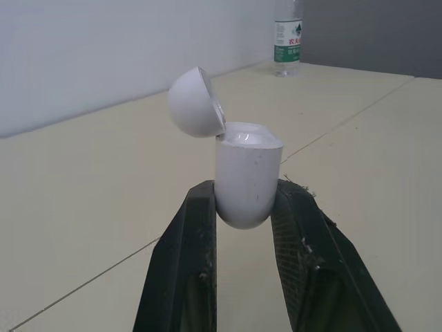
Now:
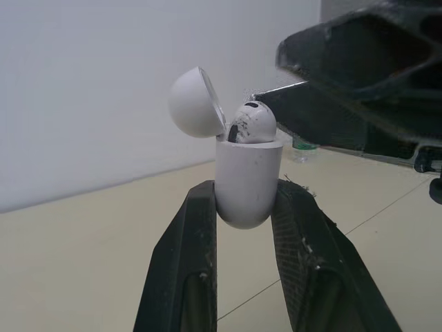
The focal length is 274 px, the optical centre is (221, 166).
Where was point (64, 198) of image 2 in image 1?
[31, 128]
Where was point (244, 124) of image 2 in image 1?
moved
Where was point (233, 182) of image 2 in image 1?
moved
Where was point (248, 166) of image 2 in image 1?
moved
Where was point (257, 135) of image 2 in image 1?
moved
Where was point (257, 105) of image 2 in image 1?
moved
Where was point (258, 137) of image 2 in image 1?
moved
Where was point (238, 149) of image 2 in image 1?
moved
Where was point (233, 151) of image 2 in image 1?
moved
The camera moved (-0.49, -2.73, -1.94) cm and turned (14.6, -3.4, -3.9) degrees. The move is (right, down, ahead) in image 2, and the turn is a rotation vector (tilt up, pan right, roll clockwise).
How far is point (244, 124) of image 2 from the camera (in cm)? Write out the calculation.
Match in image 1: it moved, so can't triangulate
Depth ≈ 7.9 cm
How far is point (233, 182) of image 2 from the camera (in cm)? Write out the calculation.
Match in image 1: it moved, so can't triangulate
Depth ≈ 8.1 cm
